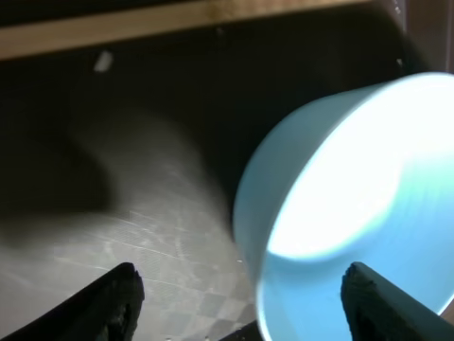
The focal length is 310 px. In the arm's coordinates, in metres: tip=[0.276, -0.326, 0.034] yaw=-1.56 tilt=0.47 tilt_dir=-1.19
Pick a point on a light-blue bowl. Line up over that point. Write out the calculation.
Light-blue bowl: pixel (377, 190)
Where the gripper would land: (196, 228)
Offset right in the picture ~ 0.096 m
Offset up in the picture ~ 0.005 m
Picture right, in the arm's axes = (cos(yaw), sin(yaw)) = (cos(-1.56), sin(-1.56)) = (0.011, -1.000)
Picture up, in the arm's axes = (-sin(yaw), cos(yaw)) = (1.000, 0.011)
Move = offset right * picture right + offset up * picture up = 0.096 * (0.011, -1.000) + 0.005 * (1.000, 0.011) = (0.006, -0.096) m
Goal = tip + move = (0.276, -0.326) + (0.006, -0.096) = (0.282, -0.422) m
Distance to move = sqrt(0.006**2 + (-0.096)**2) = 0.096 m
Already lined up (within 0.02 m)? 0.096 >= 0.02, so no
